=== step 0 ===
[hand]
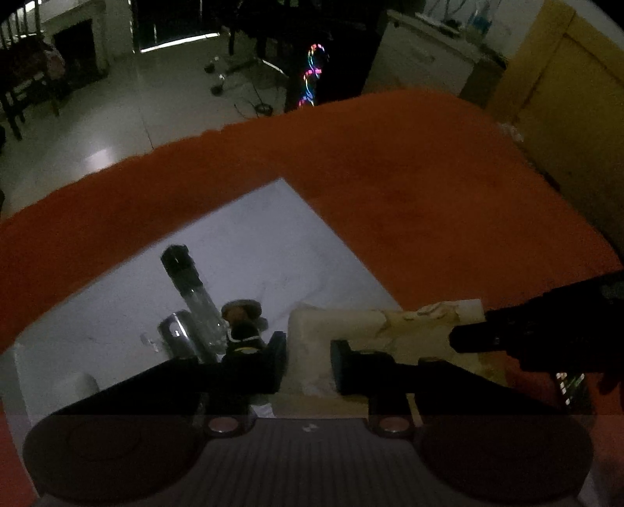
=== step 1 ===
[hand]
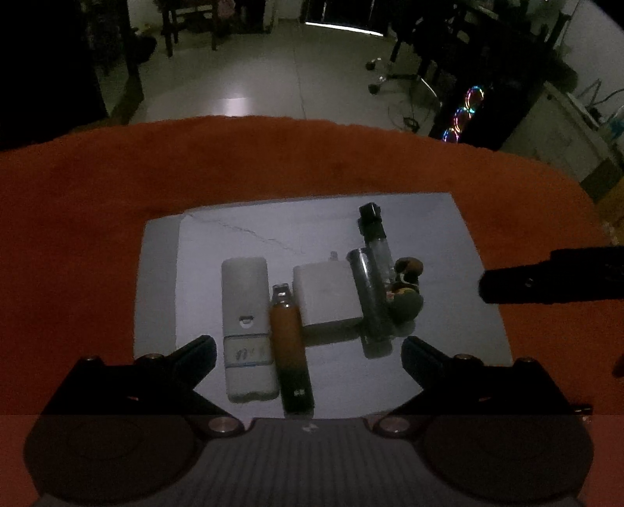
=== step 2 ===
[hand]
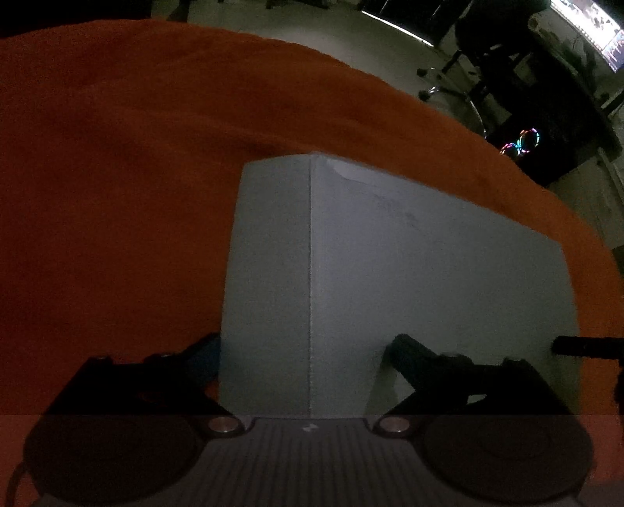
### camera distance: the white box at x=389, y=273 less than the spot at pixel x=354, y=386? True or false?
False.

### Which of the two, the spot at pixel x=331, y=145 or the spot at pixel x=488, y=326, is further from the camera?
Of the spot at pixel x=331, y=145 and the spot at pixel x=488, y=326, the one farther from the camera is the spot at pixel x=331, y=145.

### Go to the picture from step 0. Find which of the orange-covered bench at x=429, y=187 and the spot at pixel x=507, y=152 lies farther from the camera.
Of the orange-covered bench at x=429, y=187 and the spot at pixel x=507, y=152, the camera is farther from the spot at pixel x=507, y=152.

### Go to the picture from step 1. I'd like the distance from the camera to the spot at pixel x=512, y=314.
The camera sees the spot at pixel x=512, y=314 at a depth of 32.3 centimetres.

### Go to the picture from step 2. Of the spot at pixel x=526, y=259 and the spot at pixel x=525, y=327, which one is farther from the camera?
From the camera's viewpoint, the farther of the spot at pixel x=525, y=327 and the spot at pixel x=526, y=259 is the spot at pixel x=526, y=259.

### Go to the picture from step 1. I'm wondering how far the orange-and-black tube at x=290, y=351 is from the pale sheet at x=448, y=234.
A straight line from the pale sheet at x=448, y=234 to the orange-and-black tube at x=290, y=351 would be 23.7 centimetres long.

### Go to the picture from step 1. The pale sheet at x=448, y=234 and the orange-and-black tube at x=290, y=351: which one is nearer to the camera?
Checking the pale sheet at x=448, y=234 against the orange-and-black tube at x=290, y=351, the one with less depth is the orange-and-black tube.

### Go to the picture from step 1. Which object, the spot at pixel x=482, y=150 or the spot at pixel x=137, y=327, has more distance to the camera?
Between the spot at pixel x=482, y=150 and the spot at pixel x=137, y=327, the object deeper in the scene is the spot at pixel x=482, y=150.

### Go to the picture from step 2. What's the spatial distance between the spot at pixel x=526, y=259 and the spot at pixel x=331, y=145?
The straight-line distance between the spot at pixel x=526, y=259 and the spot at pixel x=331, y=145 is 21.7 centimetres.

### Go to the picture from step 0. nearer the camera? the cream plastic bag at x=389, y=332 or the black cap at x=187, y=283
Measured from the camera, the closer of the cream plastic bag at x=389, y=332 and the black cap at x=187, y=283 is the cream plastic bag.

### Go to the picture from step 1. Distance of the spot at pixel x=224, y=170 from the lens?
The depth of the spot at pixel x=224, y=170 is 34.2 centimetres.

